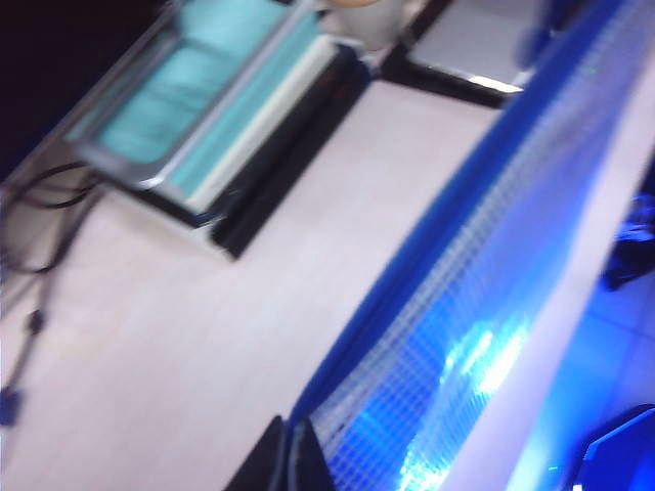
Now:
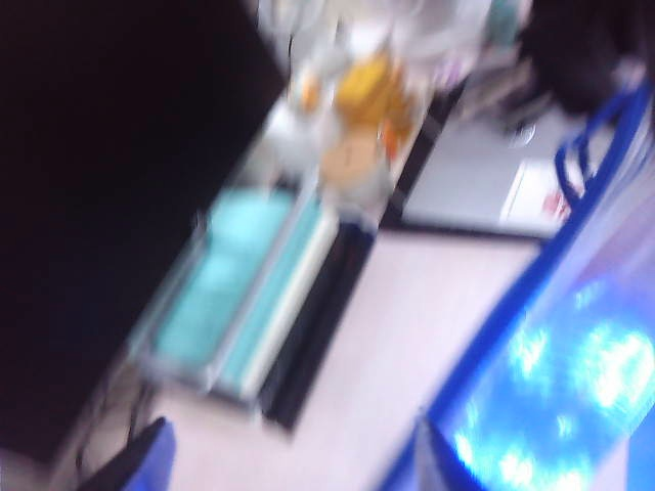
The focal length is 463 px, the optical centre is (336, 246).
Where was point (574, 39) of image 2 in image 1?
out of view
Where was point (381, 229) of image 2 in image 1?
[381, 73]
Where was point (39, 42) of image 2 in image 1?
out of view
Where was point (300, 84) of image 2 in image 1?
out of view
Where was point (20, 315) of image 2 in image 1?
out of view
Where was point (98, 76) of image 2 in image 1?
out of view
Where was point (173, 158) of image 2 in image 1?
out of view
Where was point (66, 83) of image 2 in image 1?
out of view
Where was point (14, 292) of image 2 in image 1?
out of view
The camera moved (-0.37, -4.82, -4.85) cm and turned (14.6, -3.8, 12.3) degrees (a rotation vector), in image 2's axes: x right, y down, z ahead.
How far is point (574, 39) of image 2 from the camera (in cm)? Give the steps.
Same point in image 1: out of view, so can't triangulate
Depth by eye ≈ 19.4 cm
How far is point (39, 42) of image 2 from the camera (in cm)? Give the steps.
Same point in image 1: out of view, so can't triangulate
Depth by eye ≈ 37.4 cm
